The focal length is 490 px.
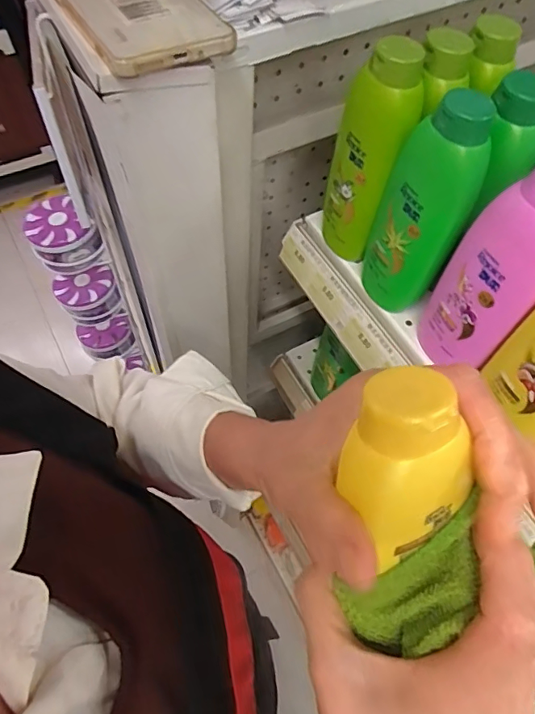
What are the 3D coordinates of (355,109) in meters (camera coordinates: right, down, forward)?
(0.060, -0.170, 0.343)

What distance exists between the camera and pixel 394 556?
18.4 cm

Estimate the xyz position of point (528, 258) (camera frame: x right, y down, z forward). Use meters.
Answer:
(0.146, -0.055, 0.279)

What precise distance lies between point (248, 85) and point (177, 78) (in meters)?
0.080

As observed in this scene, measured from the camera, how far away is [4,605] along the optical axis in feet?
0.607

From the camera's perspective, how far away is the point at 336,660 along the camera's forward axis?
20.3 centimetres

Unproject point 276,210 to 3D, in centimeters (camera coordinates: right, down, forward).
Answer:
(1.1, -17.9, 60.6)

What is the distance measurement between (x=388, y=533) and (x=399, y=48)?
281 mm

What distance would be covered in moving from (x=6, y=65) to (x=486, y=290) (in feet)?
6.616

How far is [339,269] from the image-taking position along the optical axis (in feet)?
1.423

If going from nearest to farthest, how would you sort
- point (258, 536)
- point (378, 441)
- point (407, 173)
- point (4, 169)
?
point (378, 441) < point (407, 173) < point (258, 536) < point (4, 169)

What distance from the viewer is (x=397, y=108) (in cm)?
32.1

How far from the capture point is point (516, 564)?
17.0cm

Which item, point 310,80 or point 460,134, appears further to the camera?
point 310,80

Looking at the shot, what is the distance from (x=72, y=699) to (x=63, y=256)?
0.373 meters

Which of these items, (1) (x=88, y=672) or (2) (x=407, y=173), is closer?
(1) (x=88, y=672)

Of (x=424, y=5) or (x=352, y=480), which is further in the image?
(x=424, y=5)

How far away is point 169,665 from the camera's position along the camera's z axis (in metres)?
0.253

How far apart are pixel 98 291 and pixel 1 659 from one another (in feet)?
1.358

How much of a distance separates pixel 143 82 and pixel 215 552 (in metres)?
0.285

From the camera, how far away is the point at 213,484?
0.318m

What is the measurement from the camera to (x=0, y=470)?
0.218m

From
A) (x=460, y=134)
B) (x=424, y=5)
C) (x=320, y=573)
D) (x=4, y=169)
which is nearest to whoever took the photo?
(x=320, y=573)
